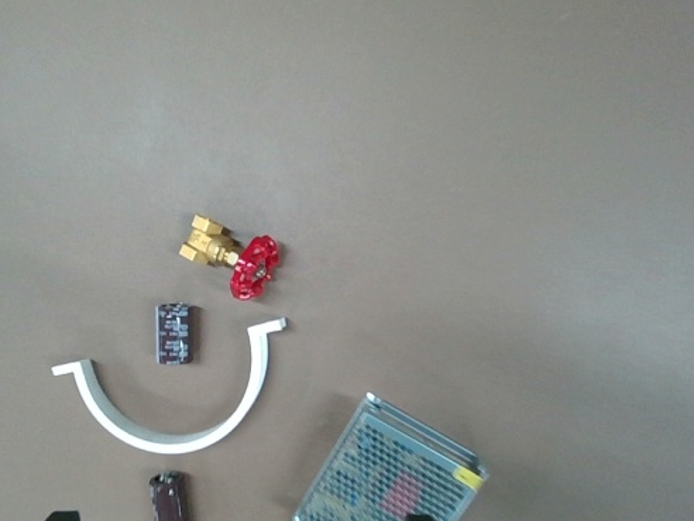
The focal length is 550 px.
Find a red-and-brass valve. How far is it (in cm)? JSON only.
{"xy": [208, 246], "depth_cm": 41.9}
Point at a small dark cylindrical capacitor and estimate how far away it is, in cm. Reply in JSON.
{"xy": [167, 486], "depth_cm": 46.0}
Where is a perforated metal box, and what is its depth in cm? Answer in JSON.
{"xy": [390, 470], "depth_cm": 41.0}
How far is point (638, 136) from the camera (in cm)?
38.2
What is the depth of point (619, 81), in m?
0.379
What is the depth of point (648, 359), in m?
0.404
